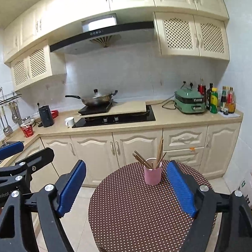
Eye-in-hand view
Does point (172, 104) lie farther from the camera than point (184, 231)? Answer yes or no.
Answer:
yes
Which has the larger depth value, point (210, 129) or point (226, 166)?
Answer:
point (226, 166)
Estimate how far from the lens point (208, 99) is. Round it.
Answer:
1.06 m
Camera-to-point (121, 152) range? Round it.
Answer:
1.11 m
